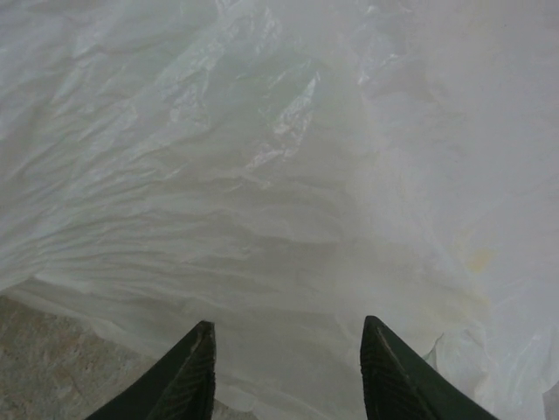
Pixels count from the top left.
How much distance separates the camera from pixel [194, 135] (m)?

I'd say 0.141 m.

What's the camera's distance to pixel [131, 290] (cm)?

Maybe 11.1 cm.

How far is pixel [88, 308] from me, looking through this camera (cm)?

Around 10.3 cm.

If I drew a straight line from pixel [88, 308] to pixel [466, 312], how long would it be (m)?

Straight line: 0.199 m.

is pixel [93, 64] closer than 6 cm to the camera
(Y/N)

N

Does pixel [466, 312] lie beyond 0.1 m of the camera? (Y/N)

Y

